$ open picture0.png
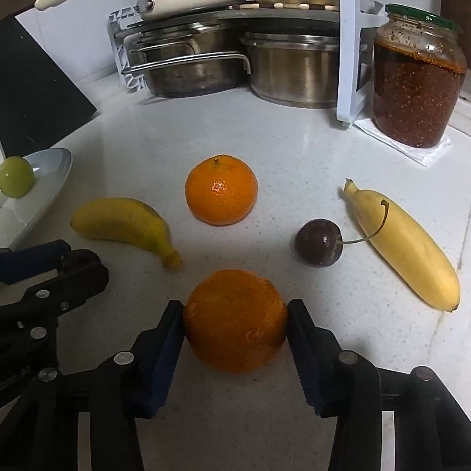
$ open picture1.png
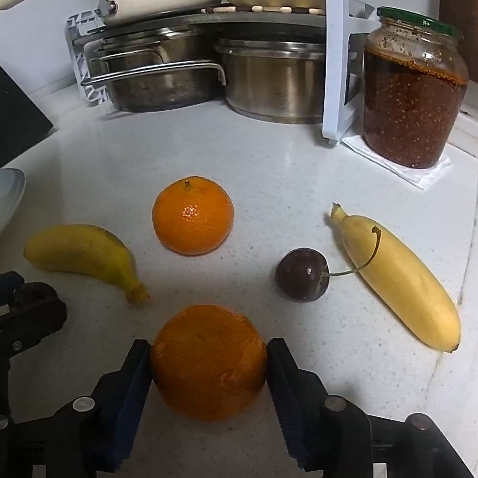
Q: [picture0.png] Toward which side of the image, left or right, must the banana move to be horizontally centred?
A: left
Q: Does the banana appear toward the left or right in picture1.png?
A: right
